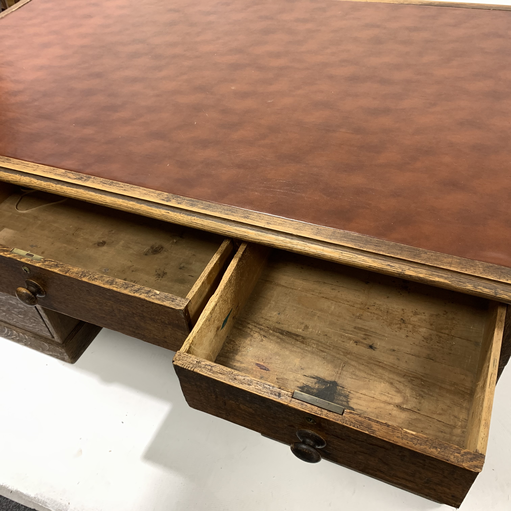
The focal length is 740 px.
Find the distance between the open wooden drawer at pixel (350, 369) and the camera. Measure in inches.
39
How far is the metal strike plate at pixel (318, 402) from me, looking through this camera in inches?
34
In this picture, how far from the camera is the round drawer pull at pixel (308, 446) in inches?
36
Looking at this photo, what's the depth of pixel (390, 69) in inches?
49
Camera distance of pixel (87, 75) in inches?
52
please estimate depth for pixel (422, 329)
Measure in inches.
40
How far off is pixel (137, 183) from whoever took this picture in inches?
43
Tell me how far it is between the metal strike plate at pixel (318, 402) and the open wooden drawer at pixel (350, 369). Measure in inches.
5
